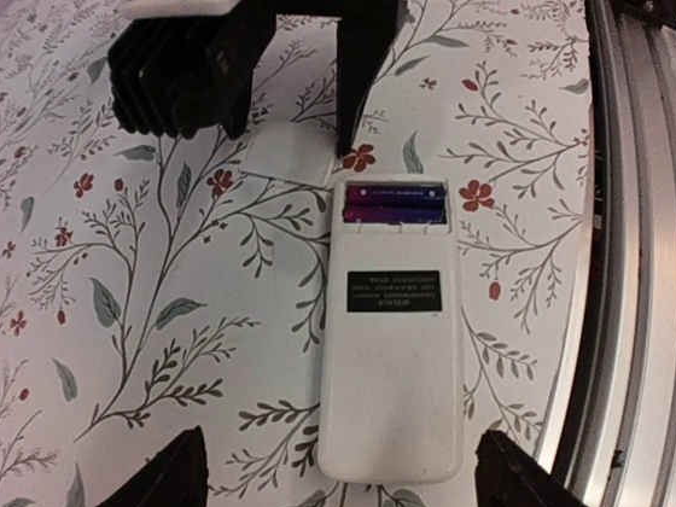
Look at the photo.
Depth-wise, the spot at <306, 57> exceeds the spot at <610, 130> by 1.5 inches.
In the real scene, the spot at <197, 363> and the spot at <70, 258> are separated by 4.1 inches, point to point.
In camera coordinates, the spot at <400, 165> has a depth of 8.1 inches.
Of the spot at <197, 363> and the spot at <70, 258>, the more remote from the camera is the spot at <70, 258>.
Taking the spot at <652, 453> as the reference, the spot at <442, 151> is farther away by 2.8 inches.
